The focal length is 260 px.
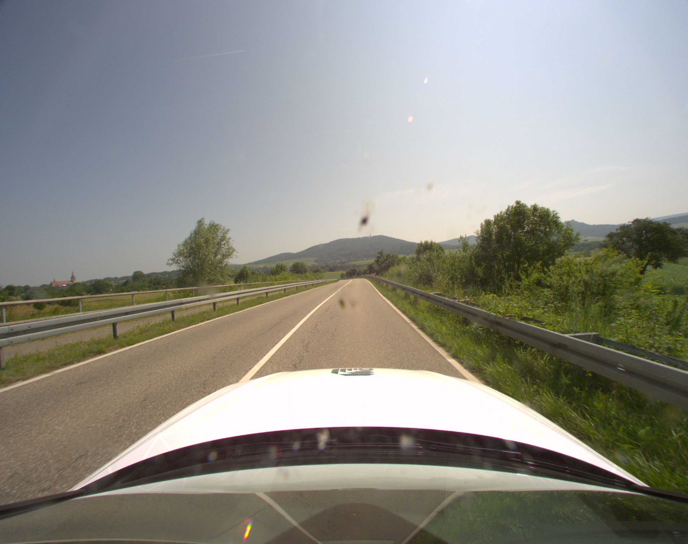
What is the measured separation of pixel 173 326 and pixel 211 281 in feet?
72.2

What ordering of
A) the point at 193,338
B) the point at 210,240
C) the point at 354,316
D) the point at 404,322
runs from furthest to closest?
the point at 210,240
the point at 354,316
the point at 404,322
the point at 193,338

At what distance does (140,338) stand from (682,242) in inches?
3160

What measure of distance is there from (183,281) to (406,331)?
25.1 m

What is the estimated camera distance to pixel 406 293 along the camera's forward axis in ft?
40.3

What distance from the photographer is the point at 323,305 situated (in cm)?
1119

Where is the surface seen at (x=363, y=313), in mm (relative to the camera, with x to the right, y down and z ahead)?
(511, 1427, 8751)

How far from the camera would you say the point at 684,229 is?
172 ft

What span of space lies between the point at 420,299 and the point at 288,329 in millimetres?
5809

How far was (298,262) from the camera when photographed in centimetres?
6028

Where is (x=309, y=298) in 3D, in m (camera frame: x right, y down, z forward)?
(-2.25, 1.60, 14.92)

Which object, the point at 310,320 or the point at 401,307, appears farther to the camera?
the point at 401,307

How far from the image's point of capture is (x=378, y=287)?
21511 mm

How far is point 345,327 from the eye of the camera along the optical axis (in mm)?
6620

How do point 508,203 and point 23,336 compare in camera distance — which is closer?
point 23,336

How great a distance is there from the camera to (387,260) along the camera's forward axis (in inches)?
1974

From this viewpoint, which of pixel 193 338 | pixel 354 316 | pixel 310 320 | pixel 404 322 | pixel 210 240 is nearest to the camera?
pixel 193 338

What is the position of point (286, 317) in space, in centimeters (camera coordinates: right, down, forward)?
(-203, 150, 837)

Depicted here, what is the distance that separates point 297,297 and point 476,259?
33.4 ft

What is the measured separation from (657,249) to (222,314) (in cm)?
7702

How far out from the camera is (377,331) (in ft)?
20.5

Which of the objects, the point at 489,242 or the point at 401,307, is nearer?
the point at 401,307

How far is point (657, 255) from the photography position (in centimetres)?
5003
